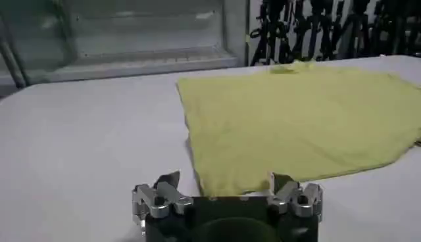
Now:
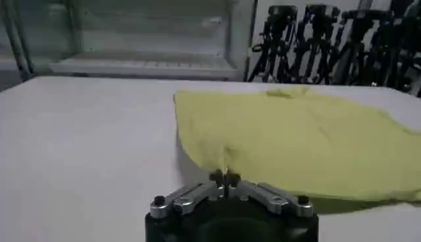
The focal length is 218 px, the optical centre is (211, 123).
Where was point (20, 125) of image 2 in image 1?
[13, 135]
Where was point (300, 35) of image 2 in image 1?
[299, 14]
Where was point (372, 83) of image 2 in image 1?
[380, 55]
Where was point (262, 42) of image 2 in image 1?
[259, 26]
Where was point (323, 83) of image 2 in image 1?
[328, 60]
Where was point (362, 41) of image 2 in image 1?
[365, 13]
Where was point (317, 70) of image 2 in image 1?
[320, 49]
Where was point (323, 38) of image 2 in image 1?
[323, 14]
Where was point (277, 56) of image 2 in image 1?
[277, 38]
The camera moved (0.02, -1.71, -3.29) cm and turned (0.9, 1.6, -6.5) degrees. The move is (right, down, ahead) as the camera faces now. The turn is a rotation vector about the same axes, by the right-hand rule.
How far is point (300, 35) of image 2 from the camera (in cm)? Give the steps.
Same point in image 1: (299, 14)
Lens distortion: small
Without the rotation = (299, 14) rotated by (-0.9, -1.6, 6.5) degrees = (303, 30)
Disparity in y = 30 - 35 = -5 px, too small to triangulate
Depth ~ 123.3 cm
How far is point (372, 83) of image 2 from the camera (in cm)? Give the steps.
Same point in image 1: (380, 55)
Lens distortion: small
Without the rotation = (380, 55) rotated by (-0.9, -1.6, 6.5) degrees = (376, 79)
Disparity in x = 376 - 372 = 4 px, too small to triangulate
Depth ~ 126.3 cm
